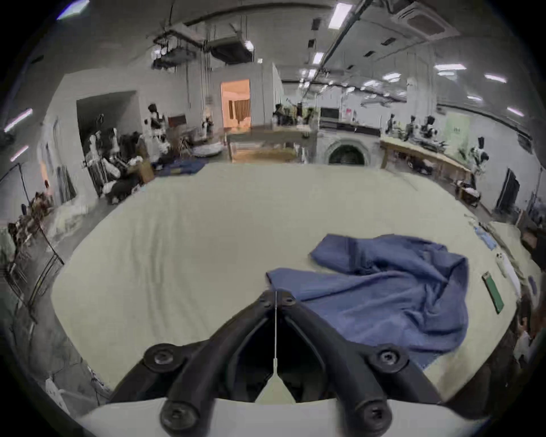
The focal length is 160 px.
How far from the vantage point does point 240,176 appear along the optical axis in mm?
741

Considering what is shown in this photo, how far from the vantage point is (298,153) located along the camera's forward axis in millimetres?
1643

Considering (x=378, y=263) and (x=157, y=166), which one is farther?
(x=157, y=166)

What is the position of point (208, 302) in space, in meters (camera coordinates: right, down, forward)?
(-0.116, 0.149, 0.250)

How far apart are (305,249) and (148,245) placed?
0.412 meters

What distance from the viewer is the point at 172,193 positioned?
61.0 cm

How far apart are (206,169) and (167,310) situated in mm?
793

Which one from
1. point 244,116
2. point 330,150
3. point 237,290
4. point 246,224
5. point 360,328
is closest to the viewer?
point 360,328

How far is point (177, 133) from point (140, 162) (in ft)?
6.234

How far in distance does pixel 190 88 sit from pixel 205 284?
256.60 inches

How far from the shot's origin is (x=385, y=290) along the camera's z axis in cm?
23.4

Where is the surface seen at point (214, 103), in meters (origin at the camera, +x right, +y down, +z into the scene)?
(-2.199, -4.324, 4.822)

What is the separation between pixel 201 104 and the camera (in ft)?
14.085

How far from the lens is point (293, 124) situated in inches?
92.20

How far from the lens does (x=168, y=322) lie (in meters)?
0.207

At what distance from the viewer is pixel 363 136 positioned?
3.677 feet

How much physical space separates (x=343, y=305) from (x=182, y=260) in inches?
13.08

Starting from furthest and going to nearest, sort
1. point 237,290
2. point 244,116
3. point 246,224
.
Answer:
point 244,116 > point 246,224 > point 237,290

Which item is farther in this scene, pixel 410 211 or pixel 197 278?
pixel 410 211

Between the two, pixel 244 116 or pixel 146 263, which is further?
pixel 244 116

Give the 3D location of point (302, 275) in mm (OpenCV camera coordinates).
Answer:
(53, 102, 278)

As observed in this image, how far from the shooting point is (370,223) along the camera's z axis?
43.4cm

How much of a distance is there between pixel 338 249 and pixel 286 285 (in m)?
0.171
